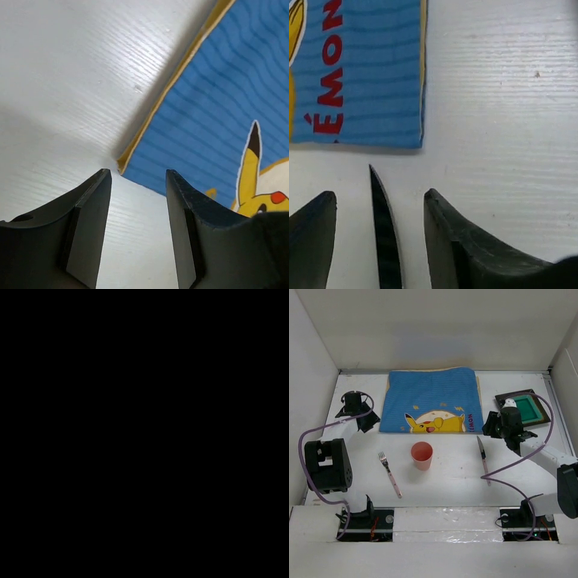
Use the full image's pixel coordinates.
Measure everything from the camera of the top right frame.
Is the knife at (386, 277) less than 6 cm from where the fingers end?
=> no
